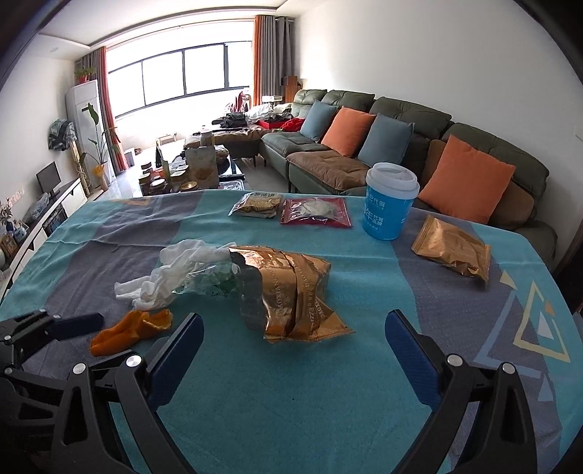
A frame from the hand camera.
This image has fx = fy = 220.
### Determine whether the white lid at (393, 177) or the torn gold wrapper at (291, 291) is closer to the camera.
the torn gold wrapper

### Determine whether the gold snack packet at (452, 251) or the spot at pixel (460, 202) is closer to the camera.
the gold snack packet at (452, 251)

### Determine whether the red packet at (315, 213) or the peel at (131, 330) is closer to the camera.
the peel

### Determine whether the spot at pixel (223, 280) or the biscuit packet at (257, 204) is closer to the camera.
the spot at pixel (223, 280)

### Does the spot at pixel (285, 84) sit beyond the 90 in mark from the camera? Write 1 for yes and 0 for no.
1

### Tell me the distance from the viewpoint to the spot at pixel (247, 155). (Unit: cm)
230.9 cm

